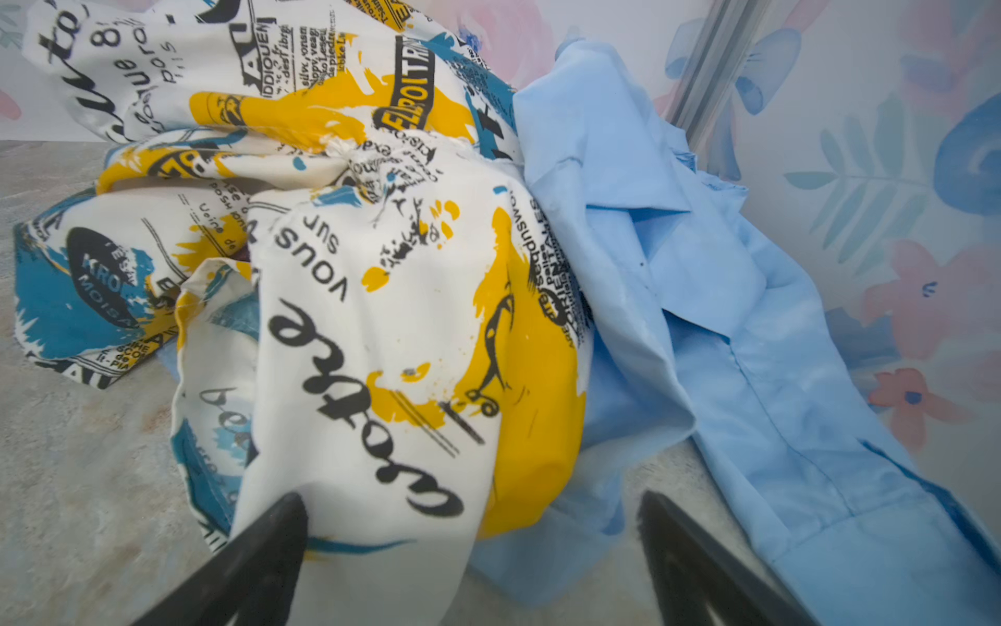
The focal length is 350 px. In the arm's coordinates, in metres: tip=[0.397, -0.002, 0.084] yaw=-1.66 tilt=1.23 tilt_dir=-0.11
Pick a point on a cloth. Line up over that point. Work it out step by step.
Cloth: at (867, 538)
Spot straight below the gripper: (473, 511)
Gap right in the picture ≈ 0.173 m
Gap up in the picture ≈ 0.008 m (measured parallel to the ground, though from here the point appears below the landing spot)
Picture right, in the arm's axes = (cos(yaw), sin(yaw)) = (cos(-1.66), sin(-1.66)) = (-0.089, -0.996)
Picture up, in the arm's axes = (-sin(yaw), cos(yaw)) = (0.996, -0.089)
Move = gap right × picture right + gap up × picture up = 0.173 × (-0.089, -0.996) + 0.008 × (0.996, -0.089) = (-0.007, -0.173) m
Goal = tip + move = (0.397, -0.002) + (-0.007, -0.173) = (0.390, -0.175) m
Length of the move = √((-0.007)² + (-0.173)²) = 0.173 m
Lined up already (within 0.02 m)? 0.173 ≥ 0.02, so no
